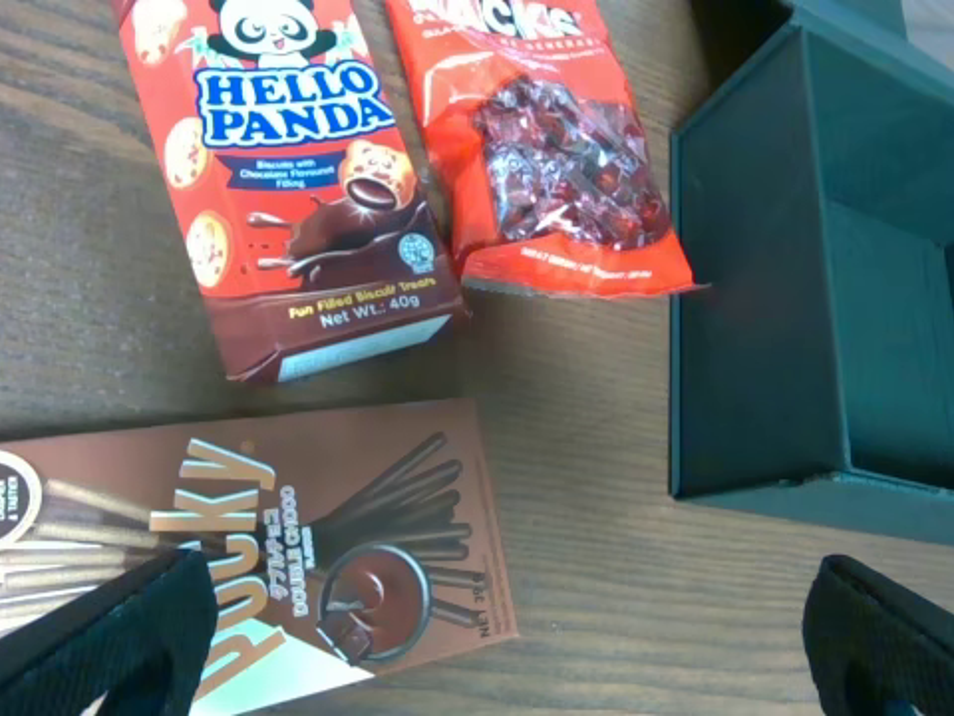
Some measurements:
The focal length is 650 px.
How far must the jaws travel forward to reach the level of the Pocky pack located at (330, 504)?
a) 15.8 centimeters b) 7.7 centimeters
b
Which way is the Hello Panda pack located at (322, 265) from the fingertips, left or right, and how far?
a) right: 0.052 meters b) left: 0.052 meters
b
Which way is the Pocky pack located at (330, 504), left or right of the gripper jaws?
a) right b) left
b
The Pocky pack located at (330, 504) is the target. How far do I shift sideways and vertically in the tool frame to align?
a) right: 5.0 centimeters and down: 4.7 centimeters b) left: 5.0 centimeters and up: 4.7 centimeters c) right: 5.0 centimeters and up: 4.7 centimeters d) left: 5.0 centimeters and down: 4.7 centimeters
d
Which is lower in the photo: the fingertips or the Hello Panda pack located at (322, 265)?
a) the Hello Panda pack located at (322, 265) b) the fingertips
b
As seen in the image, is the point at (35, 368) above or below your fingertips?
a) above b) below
a
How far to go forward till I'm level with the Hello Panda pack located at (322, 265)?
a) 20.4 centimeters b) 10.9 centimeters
b
